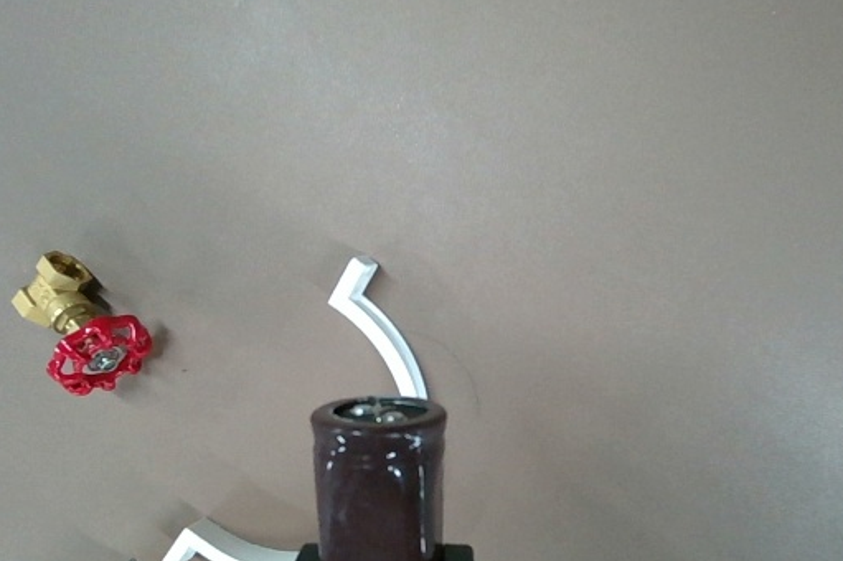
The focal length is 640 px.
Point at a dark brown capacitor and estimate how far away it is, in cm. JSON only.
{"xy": [380, 446], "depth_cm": 12.8}
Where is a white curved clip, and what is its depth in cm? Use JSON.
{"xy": [347, 297], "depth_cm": 30.5}
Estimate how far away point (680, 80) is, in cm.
29.0
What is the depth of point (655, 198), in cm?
29.9
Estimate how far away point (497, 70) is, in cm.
30.2
